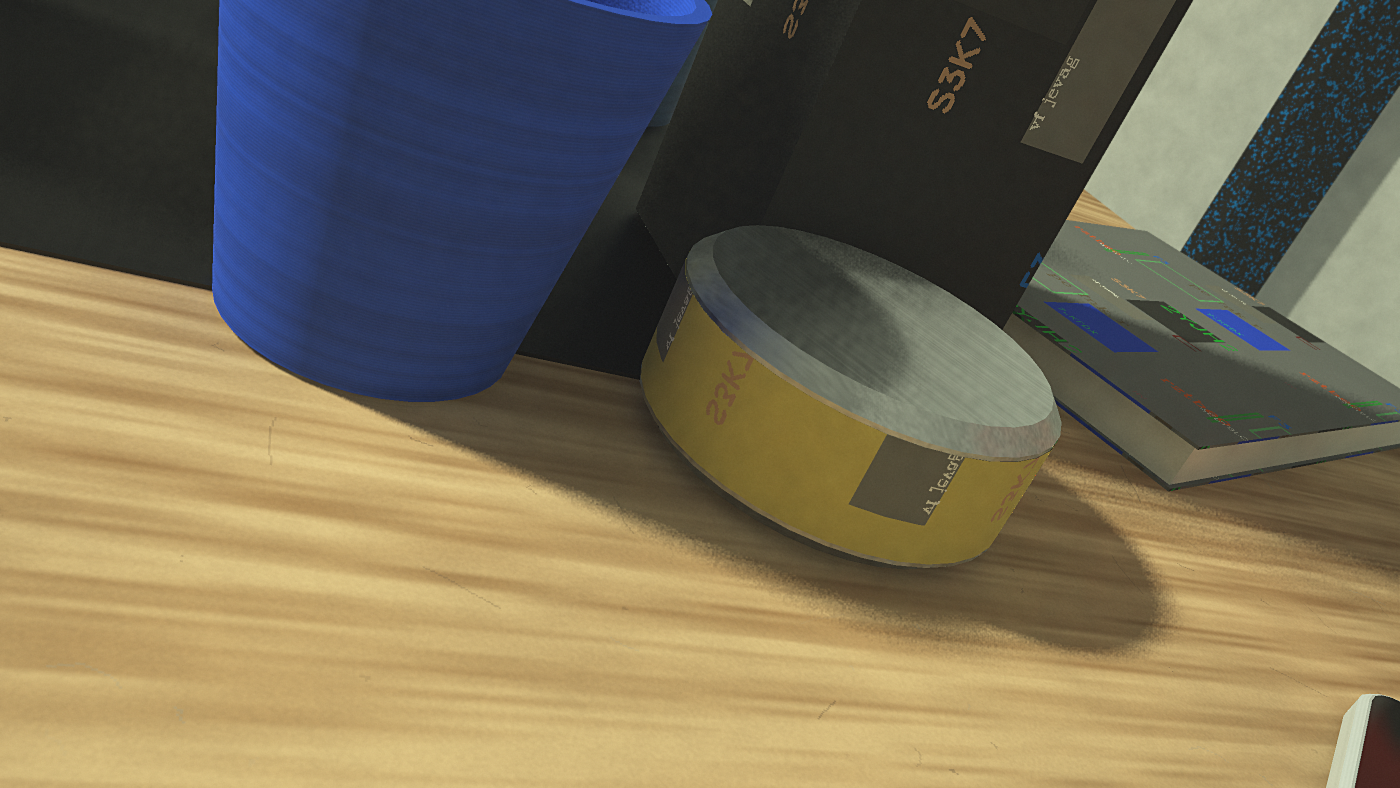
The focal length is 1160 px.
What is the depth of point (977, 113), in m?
0.272
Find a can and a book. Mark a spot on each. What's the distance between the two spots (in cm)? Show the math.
Can: at (845, 399), depth: about 20.6 cm
Book: at (1190, 364), depth: about 38.0 cm
Offset in the image plane: about 13.5 cm
Depth offset = 38.0 - 20.6 = 17.4 cm
Distance = sqrt(offset in the image plane^2 + depth offset^2) = sqrt(13.5^2 + 17.4^2) = 22.0 cm
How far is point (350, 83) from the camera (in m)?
0.173
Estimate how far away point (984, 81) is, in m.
0.268
